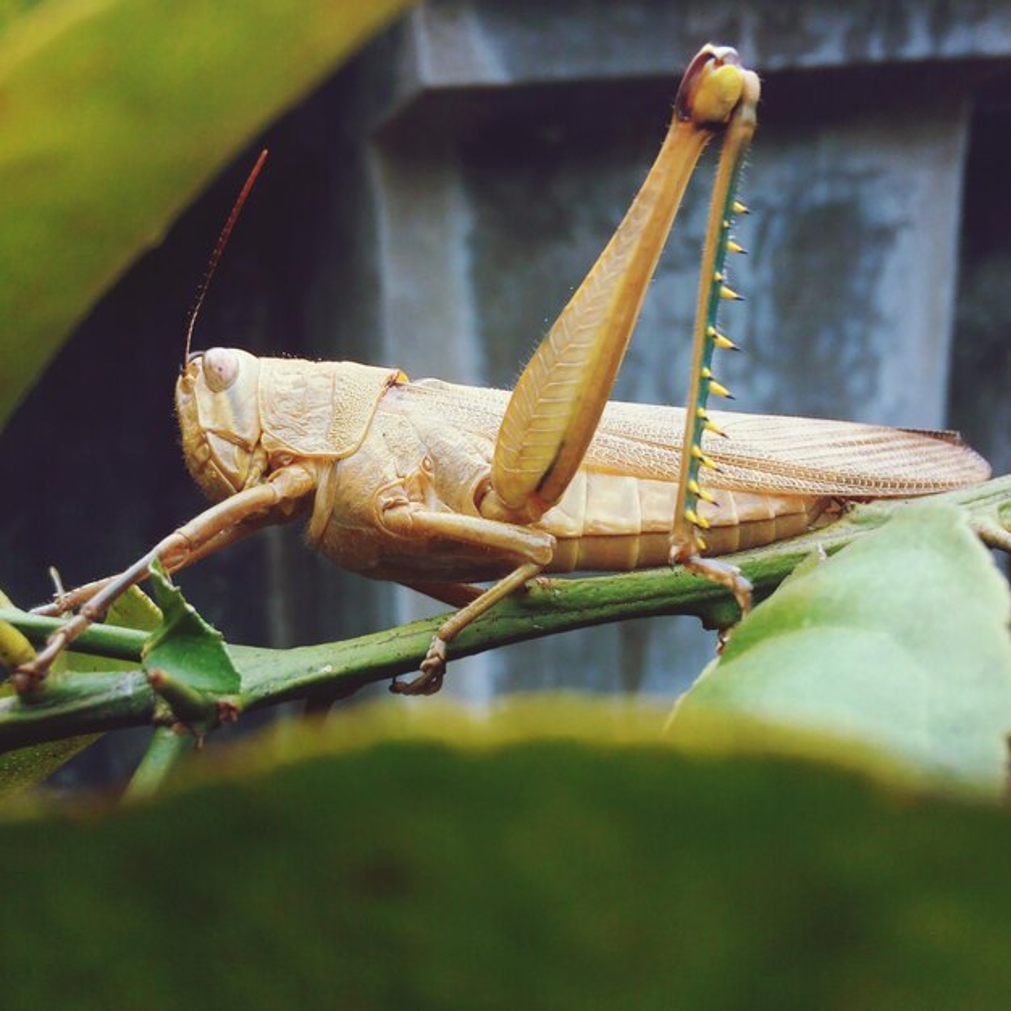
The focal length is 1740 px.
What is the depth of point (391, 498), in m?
0.14
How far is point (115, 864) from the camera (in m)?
0.07
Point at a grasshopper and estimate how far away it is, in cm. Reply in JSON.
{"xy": [535, 441], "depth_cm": 13.7}
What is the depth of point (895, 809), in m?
0.07
